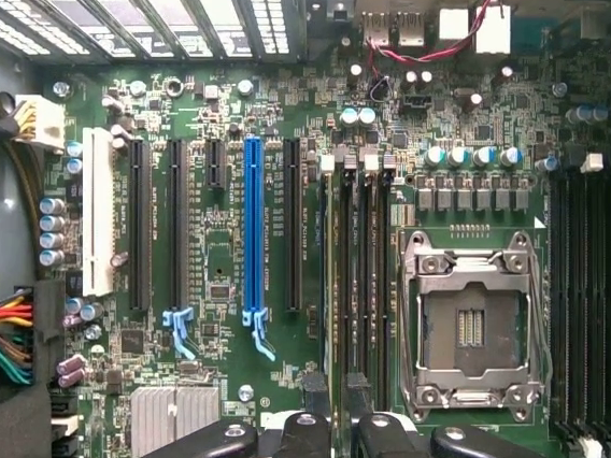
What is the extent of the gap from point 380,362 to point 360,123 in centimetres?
12.9

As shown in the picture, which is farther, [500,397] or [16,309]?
[500,397]

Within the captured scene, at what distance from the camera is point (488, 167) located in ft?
0.75

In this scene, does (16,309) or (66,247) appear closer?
(16,309)

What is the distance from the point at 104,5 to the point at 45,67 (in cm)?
8.5

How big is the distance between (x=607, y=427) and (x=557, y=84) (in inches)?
7.34

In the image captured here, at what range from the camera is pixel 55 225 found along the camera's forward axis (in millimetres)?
227

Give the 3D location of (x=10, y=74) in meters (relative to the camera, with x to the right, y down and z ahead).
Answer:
(-0.153, -0.080, 0.219)

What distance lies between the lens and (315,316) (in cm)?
23.2

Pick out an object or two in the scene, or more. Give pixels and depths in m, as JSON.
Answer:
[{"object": "motherboard", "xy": [241, 91], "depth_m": 0.230}]

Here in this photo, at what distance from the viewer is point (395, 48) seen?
22.1cm

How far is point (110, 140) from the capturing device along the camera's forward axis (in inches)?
8.91

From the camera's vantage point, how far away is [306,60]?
0.754 feet

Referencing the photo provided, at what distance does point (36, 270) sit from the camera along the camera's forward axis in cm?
23.3

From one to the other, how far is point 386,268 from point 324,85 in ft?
0.35

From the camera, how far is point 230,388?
23.3cm

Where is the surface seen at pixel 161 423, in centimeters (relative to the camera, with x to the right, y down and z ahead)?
(-7.6, 10.2, 22.4)
